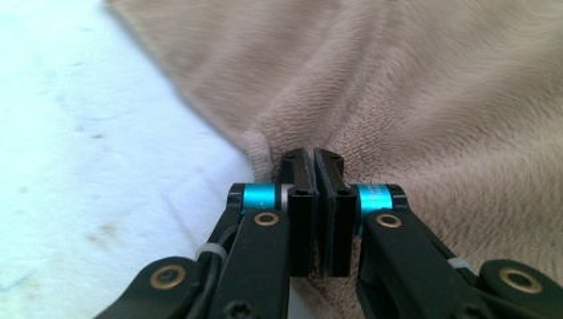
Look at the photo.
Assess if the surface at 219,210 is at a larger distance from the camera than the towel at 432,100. no
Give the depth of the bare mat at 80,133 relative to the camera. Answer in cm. 15.2
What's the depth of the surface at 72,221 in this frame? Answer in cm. 12.8
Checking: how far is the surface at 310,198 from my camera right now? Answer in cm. 7.9
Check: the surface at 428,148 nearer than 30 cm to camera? yes
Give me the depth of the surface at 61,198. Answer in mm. 134
